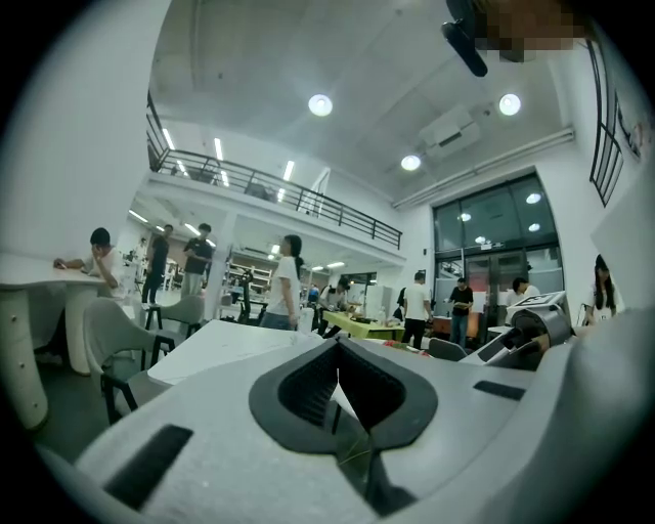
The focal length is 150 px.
- the table seen at (220, 344)-the spot at (387, 243) closer to camera: table seen at (220, 344)
- the spot at (396, 225) depth from viewpoint (cm): 569
- greater camera distance (the spot at (305, 296), the spot at (400, 286)): spot at (400, 286)
- distance camera to the spot at (229, 144) (cm): 402
- distance from camera to the spot at (340, 221) (cm): 441
- estimated 3D distance, the spot at (305, 296) to the table seen at (220, 344) (cm): 326
